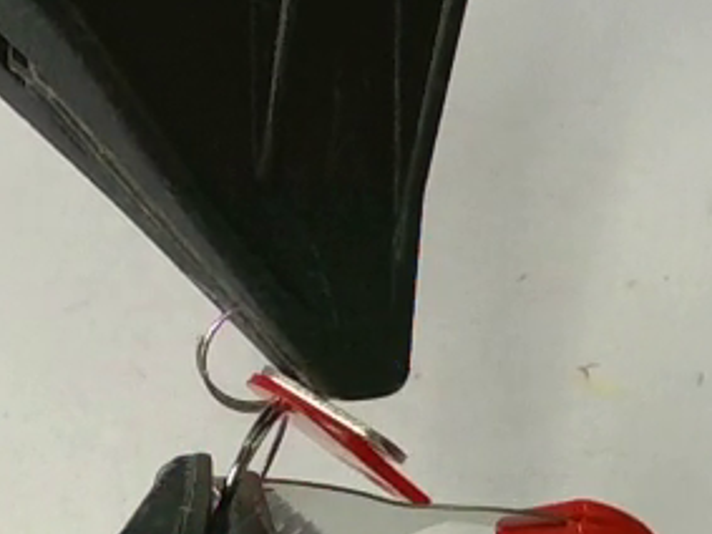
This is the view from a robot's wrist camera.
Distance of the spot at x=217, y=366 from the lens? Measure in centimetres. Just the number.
57.2
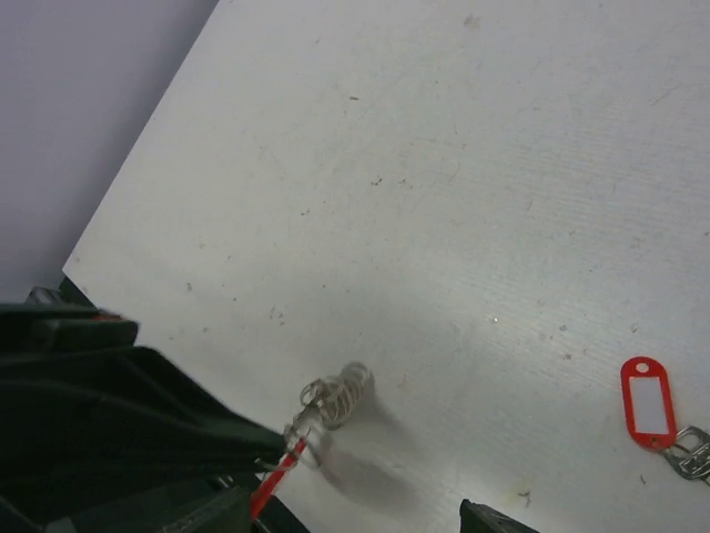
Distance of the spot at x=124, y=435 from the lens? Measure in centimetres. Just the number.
13.2
